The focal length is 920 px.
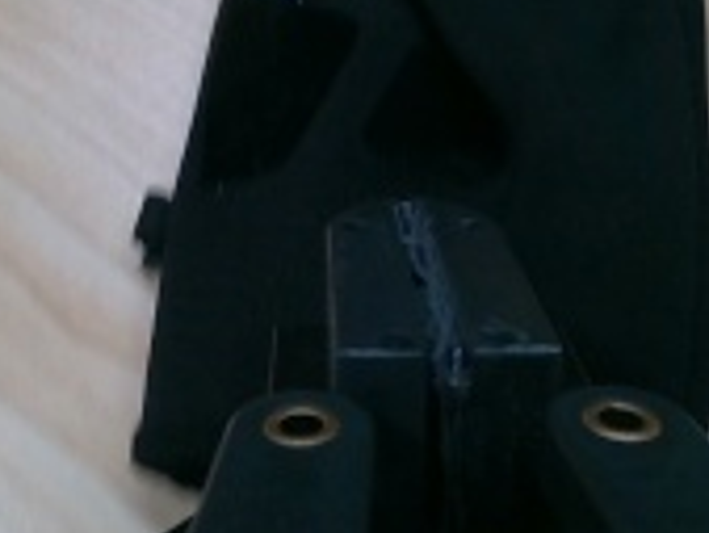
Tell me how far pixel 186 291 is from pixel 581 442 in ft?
0.272

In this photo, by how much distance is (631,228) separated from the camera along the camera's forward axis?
0.147m

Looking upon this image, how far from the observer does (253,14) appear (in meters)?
0.172

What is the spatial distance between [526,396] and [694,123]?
10.3cm

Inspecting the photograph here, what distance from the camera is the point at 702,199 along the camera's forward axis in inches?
6.09

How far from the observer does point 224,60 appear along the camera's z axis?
168 mm

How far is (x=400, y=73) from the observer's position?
161 mm

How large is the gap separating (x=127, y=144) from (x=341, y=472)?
0.411ft

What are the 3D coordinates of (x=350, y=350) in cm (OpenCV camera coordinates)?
(0.0, 0.7, 7.5)

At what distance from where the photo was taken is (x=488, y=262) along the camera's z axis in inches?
3.45

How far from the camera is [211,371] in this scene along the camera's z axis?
128mm

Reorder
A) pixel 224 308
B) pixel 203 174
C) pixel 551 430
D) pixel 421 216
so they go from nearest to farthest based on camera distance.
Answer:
pixel 551 430 → pixel 421 216 → pixel 224 308 → pixel 203 174

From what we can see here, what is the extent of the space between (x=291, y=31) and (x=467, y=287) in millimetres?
100

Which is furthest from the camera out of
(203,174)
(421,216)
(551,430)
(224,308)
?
(203,174)

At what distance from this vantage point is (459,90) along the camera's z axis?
0.159 metres

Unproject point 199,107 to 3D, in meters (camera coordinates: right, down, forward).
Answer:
(-0.028, -0.029, 0.164)

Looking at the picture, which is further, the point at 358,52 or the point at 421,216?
the point at 358,52

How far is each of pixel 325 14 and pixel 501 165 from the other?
4.7 cm

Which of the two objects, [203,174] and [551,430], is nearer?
[551,430]

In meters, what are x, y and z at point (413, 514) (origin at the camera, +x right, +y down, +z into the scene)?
(0.005, 0.020, 0.076)

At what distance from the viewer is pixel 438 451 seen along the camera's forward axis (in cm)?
7.6

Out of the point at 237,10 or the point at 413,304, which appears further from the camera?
the point at 237,10

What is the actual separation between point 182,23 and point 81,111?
0.029 m
